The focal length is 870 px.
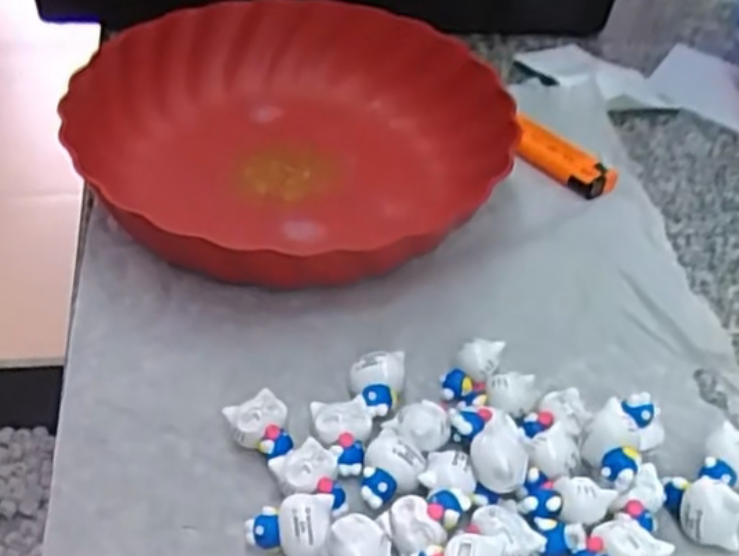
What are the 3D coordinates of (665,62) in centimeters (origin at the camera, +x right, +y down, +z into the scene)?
(19.9, -14.5, 66.0)

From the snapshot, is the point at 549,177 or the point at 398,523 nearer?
the point at 398,523

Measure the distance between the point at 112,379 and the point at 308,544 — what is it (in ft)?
0.431

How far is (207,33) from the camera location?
0.562 meters

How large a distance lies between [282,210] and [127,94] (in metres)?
0.121

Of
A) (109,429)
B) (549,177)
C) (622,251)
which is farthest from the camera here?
(549,177)

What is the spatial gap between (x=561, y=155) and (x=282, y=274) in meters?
0.212

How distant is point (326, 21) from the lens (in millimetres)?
586

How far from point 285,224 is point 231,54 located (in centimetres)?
14.5

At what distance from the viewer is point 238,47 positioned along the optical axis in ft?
1.879

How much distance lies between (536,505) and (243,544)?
116 millimetres

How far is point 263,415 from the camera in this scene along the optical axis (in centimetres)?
36.9

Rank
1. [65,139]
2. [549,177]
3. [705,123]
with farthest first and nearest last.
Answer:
[705,123], [549,177], [65,139]

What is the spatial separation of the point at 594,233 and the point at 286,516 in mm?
259

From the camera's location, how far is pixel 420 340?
16.81 inches

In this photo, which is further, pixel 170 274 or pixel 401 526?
pixel 170 274

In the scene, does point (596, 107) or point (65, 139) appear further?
point (596, 107)

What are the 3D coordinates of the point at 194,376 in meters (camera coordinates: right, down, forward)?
(-0.083, 0.046, 0.399)

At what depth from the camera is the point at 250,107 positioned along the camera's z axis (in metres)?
0.572

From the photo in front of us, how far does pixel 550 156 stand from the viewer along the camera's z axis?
55.5 cm

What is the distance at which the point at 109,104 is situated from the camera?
515mm

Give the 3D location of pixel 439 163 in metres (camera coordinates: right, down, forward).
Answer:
(0.038, -0.064, 0.532)

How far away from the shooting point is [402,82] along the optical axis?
58.2cm
